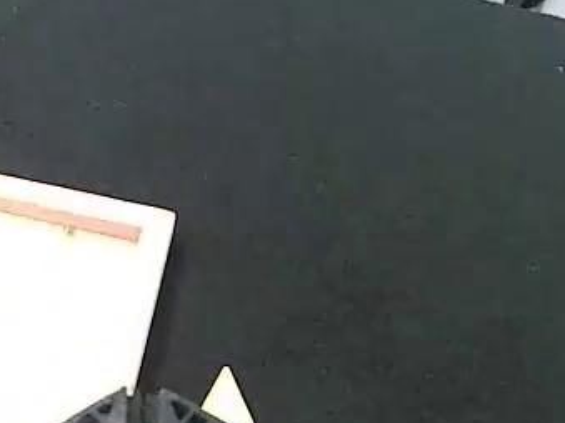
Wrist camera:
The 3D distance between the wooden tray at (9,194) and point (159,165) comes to 5.4 centimeters.
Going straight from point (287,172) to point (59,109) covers 8.7 centimeters.
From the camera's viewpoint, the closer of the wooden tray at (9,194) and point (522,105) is the wooden tray at (9,194).
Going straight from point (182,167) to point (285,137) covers 4.4 centimeters.
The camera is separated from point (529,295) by 25.9 centimeters.
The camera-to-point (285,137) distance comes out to 28.9 centimeters.
